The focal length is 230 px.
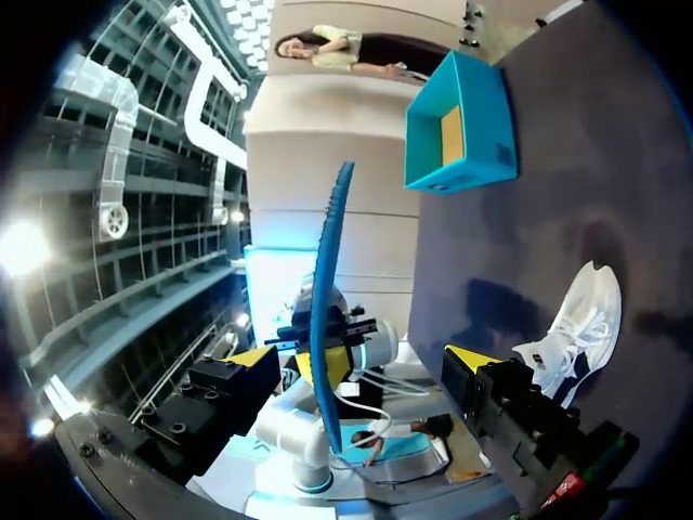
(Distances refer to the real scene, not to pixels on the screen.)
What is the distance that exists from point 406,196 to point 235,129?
549.6 cm

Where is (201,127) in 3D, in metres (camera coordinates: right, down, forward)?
(-3.343, -2.927, 3.224)

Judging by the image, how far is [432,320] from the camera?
2.585 ft

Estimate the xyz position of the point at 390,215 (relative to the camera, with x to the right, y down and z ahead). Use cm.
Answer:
(25.7, -46.2, 198.6)

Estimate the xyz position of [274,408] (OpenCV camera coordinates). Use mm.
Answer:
(-206, 337, 437)

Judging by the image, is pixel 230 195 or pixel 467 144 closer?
pixel 467 144

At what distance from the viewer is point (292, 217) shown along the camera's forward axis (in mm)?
1896

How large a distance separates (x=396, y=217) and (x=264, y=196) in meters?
1.17

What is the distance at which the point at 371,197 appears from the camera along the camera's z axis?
1871mm

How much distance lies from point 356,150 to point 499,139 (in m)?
1.41

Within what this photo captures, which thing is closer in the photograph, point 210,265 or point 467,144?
point 467,144

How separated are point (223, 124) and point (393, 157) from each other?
217.52 inches

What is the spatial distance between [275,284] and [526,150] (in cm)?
177.9

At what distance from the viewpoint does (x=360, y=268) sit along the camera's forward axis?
7.012 ft

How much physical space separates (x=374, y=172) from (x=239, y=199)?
552.8 cm

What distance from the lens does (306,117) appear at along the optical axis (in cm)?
140.5

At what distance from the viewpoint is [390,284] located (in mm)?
2240

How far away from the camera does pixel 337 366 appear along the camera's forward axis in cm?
19.0

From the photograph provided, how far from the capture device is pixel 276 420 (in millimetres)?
405

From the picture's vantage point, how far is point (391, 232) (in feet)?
6.71

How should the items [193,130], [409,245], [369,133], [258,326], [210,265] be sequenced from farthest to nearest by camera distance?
1. [210,265]
2. [193,130]
3. [409,245]
4. [258,326]
5. [369,133]

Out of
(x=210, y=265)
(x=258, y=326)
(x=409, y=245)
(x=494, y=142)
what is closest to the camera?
(x=494, y=142)

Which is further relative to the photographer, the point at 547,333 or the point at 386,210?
the point at 386,210
